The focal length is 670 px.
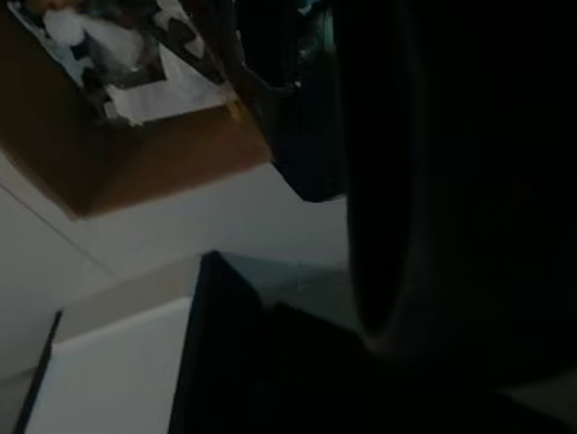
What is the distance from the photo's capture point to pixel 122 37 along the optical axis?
1.702 feet

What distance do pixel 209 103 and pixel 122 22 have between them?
0.096 metres

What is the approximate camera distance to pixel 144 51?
1.753ft

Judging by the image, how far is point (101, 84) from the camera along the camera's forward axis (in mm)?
573

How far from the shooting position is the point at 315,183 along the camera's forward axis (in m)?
0.716

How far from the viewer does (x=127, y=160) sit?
1.971ft

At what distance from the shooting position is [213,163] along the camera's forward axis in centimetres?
55.5

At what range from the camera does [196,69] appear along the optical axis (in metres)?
0.519

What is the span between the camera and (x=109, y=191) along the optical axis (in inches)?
23.05

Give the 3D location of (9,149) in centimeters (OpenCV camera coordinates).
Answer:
(-21.6, -5.2, 51.0)

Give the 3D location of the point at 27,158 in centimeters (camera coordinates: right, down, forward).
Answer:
(-20.7, -4.7, 52.4)

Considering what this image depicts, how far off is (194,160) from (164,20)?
0.119m

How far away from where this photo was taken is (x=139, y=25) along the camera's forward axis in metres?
0.516

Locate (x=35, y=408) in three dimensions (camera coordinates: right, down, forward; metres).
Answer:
(-0.301, 0.225, 0.809)
